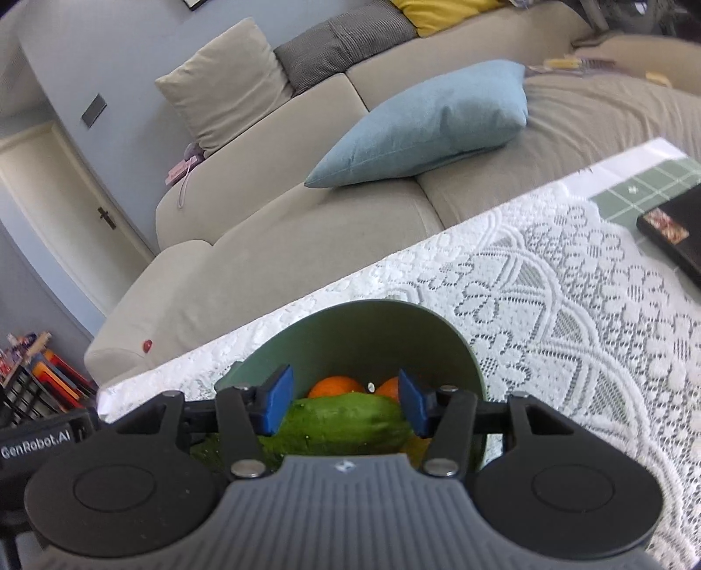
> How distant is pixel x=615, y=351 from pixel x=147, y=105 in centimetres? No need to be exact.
161 cm
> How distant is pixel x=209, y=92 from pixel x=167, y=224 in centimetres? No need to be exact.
55 cm
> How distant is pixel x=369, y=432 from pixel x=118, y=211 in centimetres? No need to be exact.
311 cm
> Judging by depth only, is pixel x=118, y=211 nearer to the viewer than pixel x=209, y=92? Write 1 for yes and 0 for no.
0
